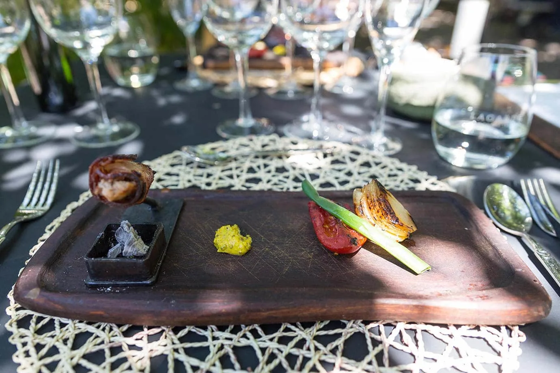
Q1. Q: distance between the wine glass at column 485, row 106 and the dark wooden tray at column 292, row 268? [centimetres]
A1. Roughly 27.5 cm

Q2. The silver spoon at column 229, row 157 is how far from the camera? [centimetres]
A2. Roughly 47.2 cm

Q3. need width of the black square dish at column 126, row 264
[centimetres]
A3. Roughly 5.3 cm

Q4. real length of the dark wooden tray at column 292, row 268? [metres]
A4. Roughly 0.333 m

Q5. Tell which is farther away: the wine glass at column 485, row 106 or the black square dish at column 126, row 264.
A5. The wine glass

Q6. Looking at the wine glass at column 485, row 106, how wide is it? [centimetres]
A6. Roughly 9.1 cm

